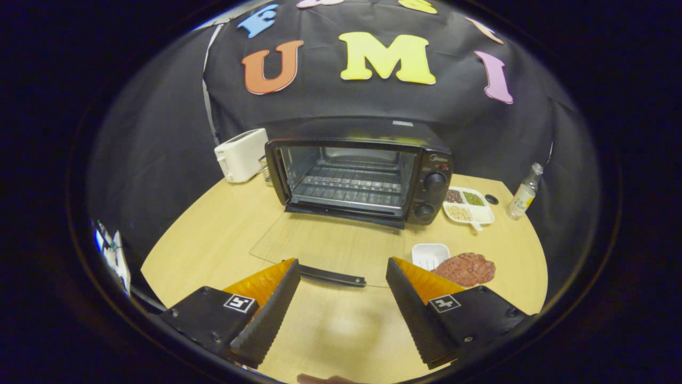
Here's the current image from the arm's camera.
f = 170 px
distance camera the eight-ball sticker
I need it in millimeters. not visible
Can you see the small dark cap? yes
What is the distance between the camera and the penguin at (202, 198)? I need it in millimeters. not in frame
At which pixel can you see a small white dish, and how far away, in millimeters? (430, 255), 265 millimeters
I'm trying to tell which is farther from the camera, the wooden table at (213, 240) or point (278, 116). point (278, 116)
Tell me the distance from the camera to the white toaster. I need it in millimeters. 488 millimeters
